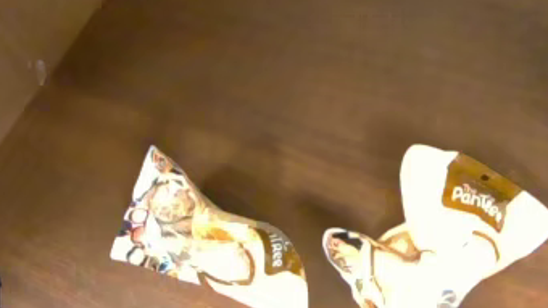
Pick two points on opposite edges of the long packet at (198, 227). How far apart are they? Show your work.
Real span ≈ 18.1 cm
Opposite edges: (131, 202), (304, 269)
Apparent span = sqrt((304 - 131)^2 + (269 - 202)^2) = 186 px
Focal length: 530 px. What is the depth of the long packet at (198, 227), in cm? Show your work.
Depth = focal length * real span / apparent span = 530 * 18.1 / 186 = 51.6 cm
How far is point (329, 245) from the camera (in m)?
0.451
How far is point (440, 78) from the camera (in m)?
0.601
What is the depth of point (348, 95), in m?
0.606
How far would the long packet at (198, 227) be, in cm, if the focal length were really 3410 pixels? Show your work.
Depth = focal length * real span / apparent span = 3410 * 18.1 / 186 = 331.8 cm
